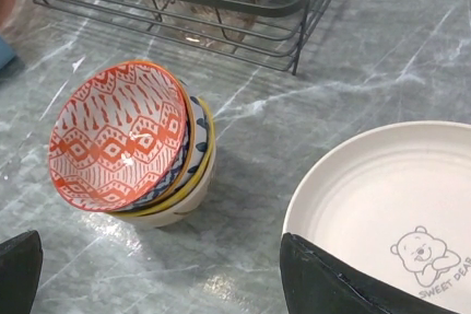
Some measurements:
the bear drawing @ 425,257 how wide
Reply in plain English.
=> From the image, the width of the bear drawing @ 425,257 is estimated at 3.2 cm.
